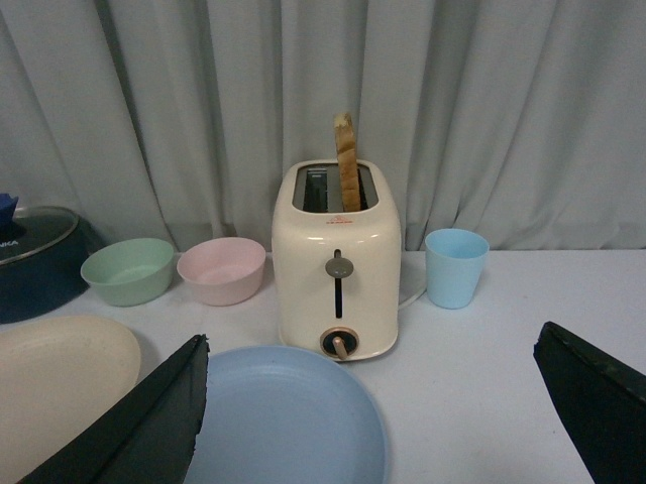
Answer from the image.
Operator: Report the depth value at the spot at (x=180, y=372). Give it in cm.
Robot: about 8.5 centimeters
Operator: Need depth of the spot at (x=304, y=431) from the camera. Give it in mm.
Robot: about 363 millimeters
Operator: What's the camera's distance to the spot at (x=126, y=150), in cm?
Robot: about 53.4 centimeters
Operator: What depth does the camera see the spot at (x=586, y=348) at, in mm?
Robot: about 84 millimeters
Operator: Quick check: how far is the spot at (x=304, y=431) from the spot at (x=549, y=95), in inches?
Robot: about 18.7 inches
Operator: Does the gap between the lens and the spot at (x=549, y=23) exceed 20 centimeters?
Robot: yep
